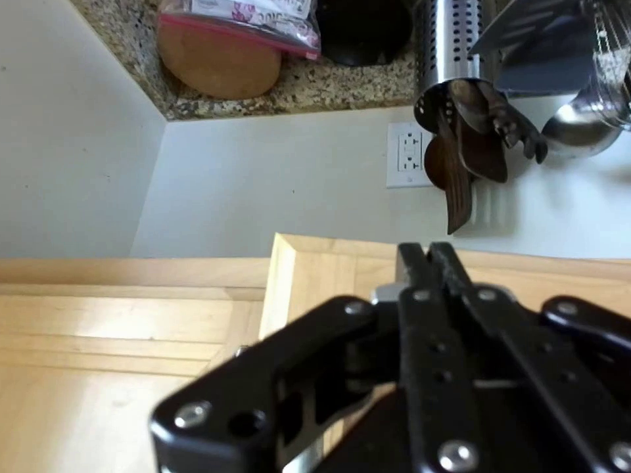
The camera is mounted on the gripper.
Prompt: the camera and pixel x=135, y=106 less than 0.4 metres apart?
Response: no

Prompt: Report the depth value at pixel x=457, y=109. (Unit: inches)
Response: 21.7 inches

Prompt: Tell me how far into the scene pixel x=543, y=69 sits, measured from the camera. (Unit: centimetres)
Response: 42.1 centimetres

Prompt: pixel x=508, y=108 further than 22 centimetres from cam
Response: yes

